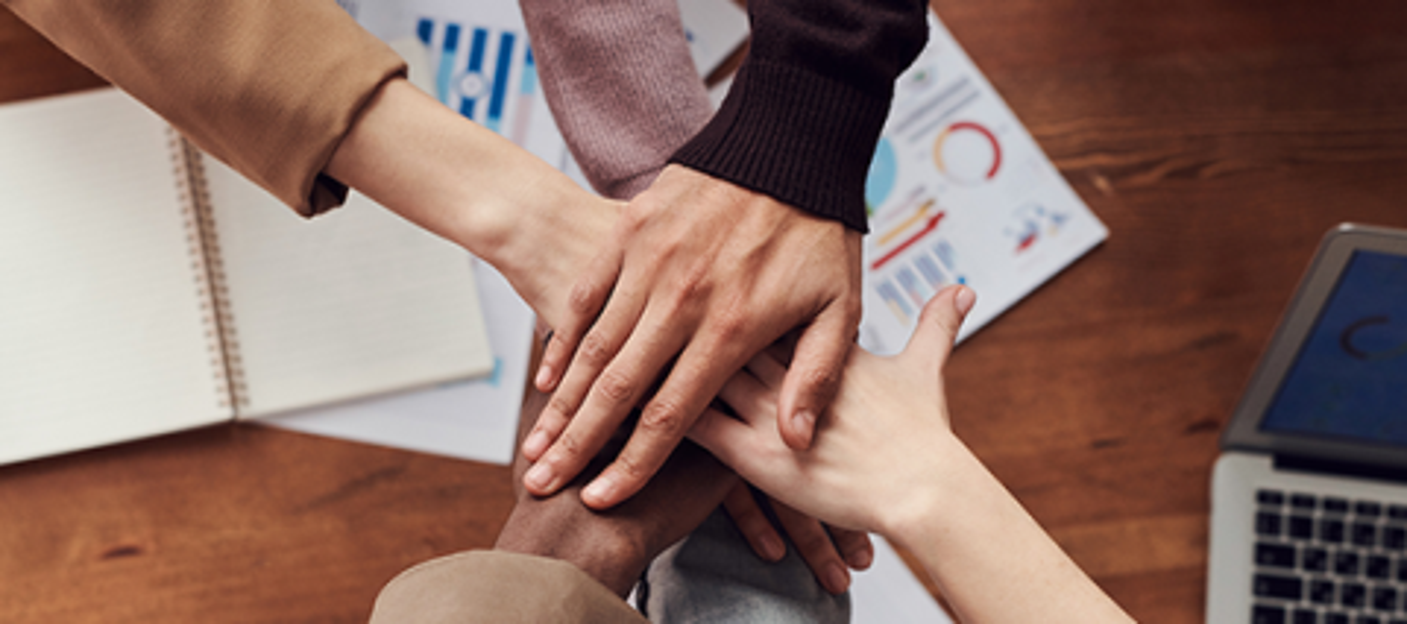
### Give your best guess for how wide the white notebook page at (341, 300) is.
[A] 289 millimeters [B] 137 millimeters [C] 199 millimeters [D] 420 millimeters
B

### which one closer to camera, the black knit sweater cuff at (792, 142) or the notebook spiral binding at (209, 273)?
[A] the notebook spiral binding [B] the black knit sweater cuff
B

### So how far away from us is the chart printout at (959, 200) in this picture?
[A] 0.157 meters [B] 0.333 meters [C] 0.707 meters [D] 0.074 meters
C

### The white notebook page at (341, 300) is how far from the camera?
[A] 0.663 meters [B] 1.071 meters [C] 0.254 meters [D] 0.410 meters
A

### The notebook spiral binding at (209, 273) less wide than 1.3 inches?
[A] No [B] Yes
B

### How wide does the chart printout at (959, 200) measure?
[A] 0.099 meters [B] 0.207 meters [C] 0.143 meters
B

